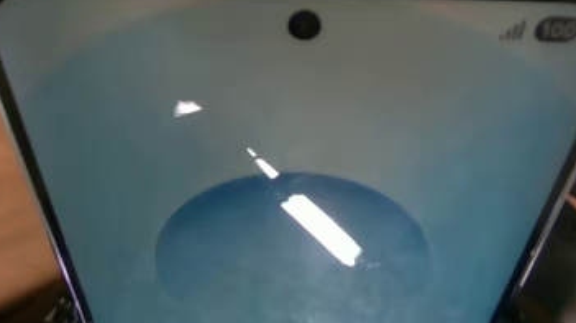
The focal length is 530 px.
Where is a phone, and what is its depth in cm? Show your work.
Pixel: (301, 117)
Edge pixels: (30, 178), (567, 186)
Span in pixels = √((567 − 30)² + (186 − 178)²) = 537 px
Real span ≈ 7.7 cm
Distance from the camera = focal length × real span / span in pixels = 530 × 7.7 / 537 = 7.6 cm
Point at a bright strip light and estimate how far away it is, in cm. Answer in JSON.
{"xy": [319, 225], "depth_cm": 8.1}
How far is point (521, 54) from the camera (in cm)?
6.4
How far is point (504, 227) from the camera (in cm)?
8.0
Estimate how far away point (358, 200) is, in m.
0.08
